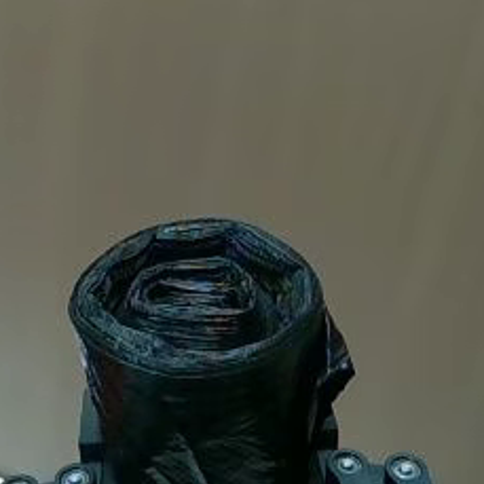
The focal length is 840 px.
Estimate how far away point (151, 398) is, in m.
0.12
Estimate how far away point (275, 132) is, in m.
0.43
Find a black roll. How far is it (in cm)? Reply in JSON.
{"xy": [216, 358], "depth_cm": 12.2}
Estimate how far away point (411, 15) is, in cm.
39.2
